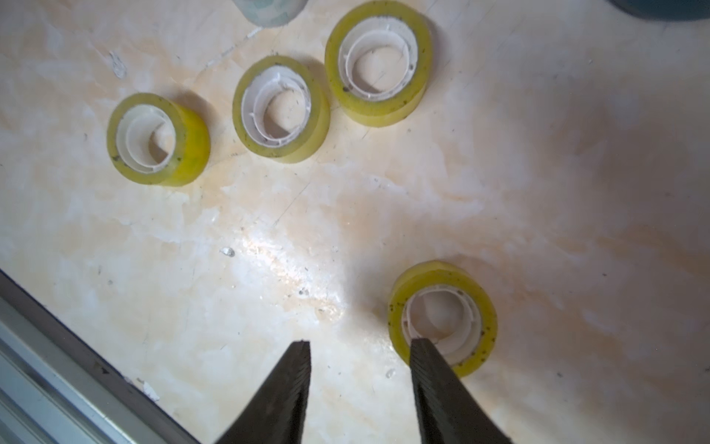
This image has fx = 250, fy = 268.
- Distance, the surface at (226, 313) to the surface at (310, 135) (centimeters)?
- The distance is about 10.9 centimeters.
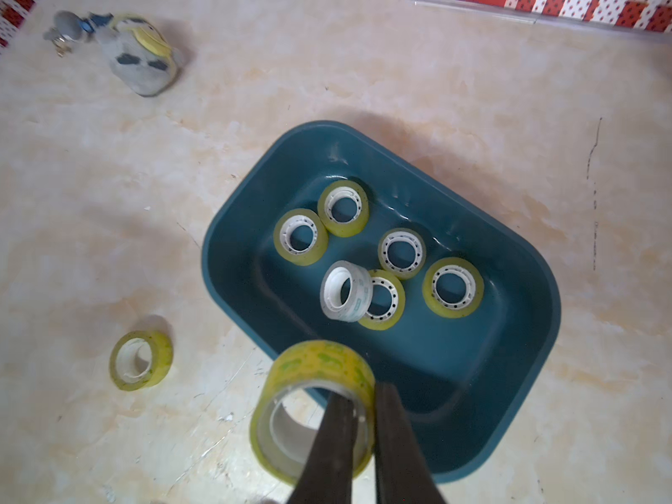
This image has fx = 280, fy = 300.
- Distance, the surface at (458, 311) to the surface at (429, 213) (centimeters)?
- The distance is about 8.1 centimeters.
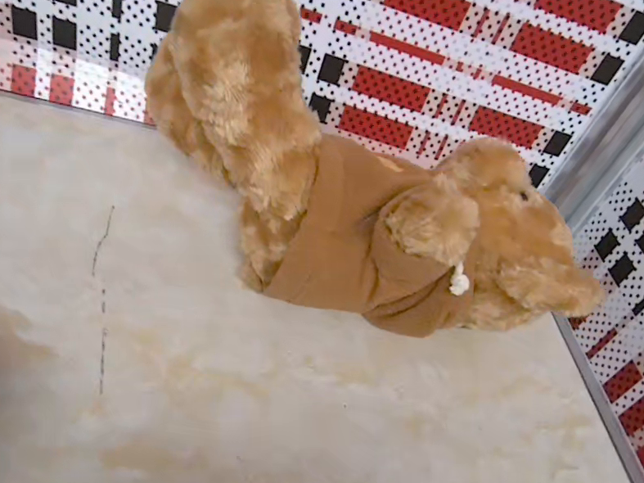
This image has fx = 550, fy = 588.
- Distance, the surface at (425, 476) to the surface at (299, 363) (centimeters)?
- The distance is about 10.4 centimeters.
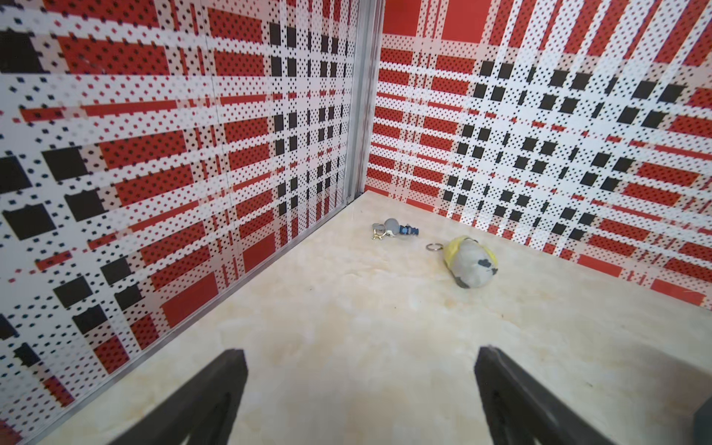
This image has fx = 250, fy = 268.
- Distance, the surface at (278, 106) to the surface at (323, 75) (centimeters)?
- The distance is about 11.7 centimeters.
